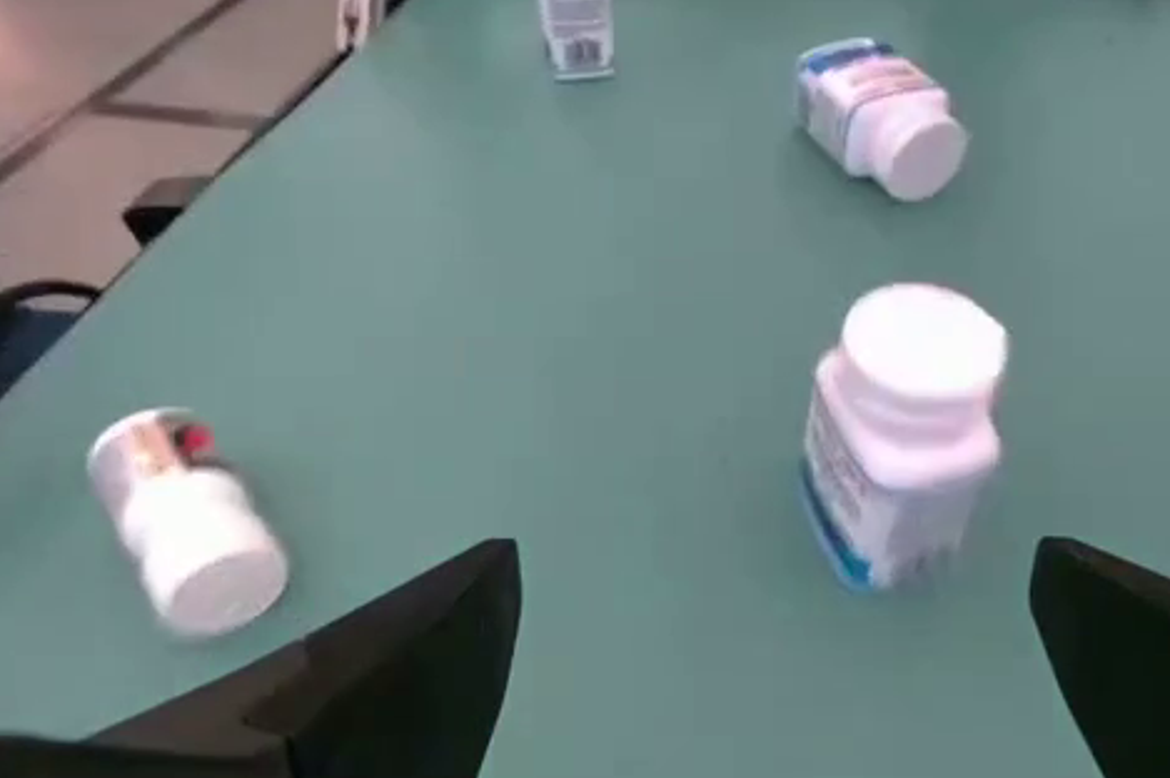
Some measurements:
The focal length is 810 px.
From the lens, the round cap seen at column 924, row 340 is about 7.5 inches away.
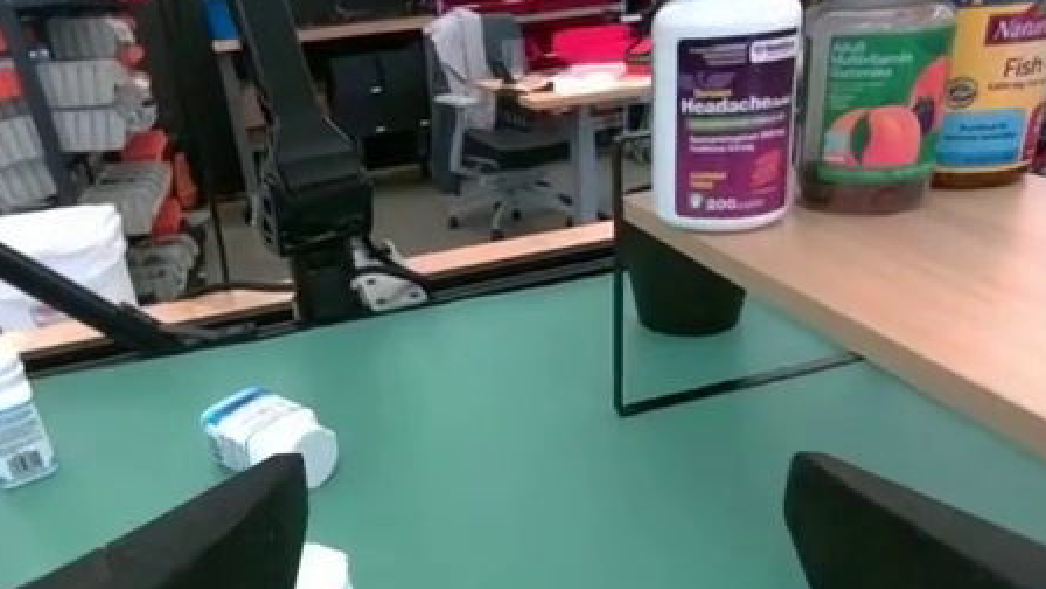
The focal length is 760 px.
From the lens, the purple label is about 12.6 inches away.
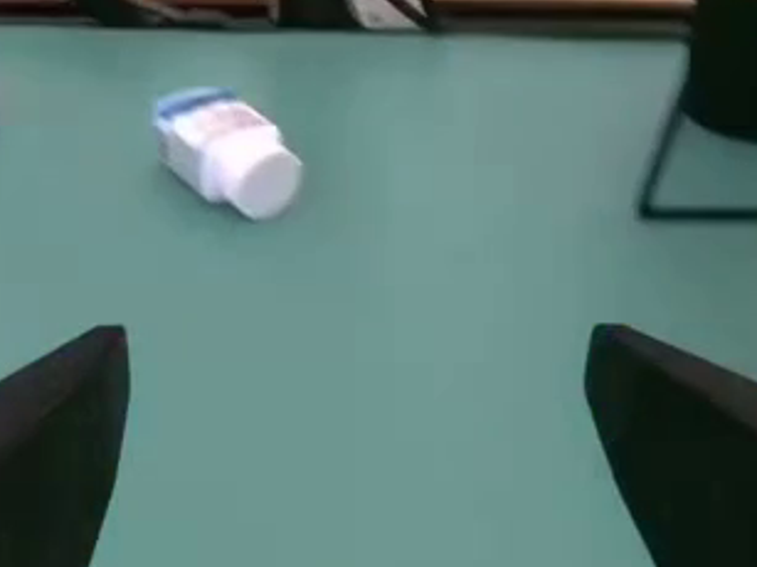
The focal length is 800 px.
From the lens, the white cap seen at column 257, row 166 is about 15.5 inches away.
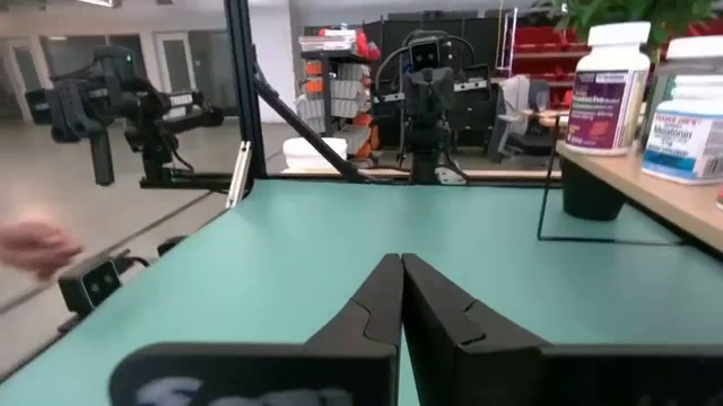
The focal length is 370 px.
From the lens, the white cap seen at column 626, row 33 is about 13.9 inches away.
